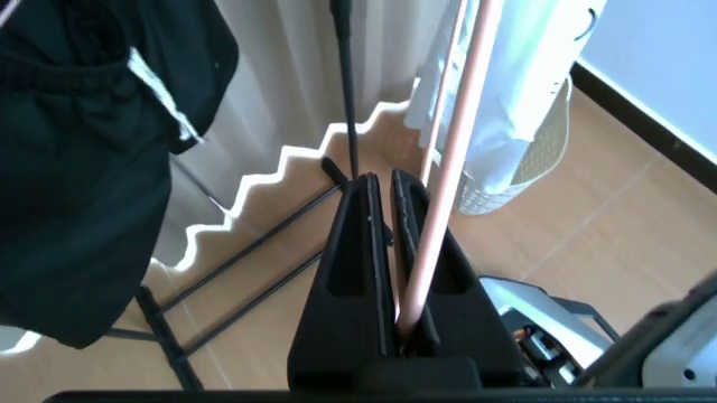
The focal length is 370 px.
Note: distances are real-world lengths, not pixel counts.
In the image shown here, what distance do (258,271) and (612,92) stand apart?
1438 mm

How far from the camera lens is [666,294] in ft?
3.772

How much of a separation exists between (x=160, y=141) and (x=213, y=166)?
0.567m

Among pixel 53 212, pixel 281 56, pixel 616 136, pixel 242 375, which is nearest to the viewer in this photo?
pixel 53 212

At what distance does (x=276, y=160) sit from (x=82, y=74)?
93.4 cm

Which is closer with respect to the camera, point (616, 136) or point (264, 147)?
point (264, 147)

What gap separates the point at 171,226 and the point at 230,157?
0.917 feet

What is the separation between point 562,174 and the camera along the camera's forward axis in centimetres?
133.7

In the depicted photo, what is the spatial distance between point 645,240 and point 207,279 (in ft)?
4.829

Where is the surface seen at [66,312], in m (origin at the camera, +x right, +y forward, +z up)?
(-0.355, 0.441, -0.133)

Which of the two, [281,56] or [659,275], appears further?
[659,275]

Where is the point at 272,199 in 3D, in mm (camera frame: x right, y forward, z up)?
(-307, 1325, 15)

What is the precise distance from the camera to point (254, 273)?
122.8 cm

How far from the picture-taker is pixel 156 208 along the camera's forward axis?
51.8cm

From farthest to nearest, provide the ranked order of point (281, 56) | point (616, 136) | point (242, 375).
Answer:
point (616, 136) → point (242, 375) → point (281, 56)

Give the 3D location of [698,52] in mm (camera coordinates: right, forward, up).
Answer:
(996, 1073, 447)

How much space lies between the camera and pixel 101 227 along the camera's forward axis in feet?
1.405

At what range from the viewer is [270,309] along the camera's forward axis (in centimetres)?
118.5

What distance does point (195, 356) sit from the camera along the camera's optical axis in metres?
1.139

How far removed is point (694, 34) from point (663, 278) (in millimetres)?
740

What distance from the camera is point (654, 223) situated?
1.251 meters

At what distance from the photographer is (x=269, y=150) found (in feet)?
3.909
